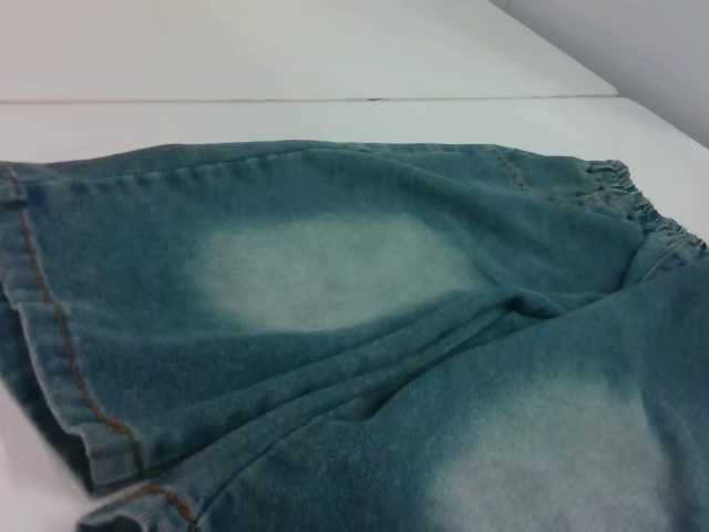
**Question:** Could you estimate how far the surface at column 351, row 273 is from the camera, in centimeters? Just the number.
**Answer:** 36.7

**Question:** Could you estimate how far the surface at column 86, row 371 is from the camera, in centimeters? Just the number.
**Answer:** 25.0

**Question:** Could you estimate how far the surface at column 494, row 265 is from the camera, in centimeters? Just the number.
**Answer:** 42.4

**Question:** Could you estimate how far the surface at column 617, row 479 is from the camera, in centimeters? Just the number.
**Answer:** 31.7

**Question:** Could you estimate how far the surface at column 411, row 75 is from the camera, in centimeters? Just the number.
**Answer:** 64.8

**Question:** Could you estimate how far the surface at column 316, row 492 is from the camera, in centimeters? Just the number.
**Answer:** 23.7

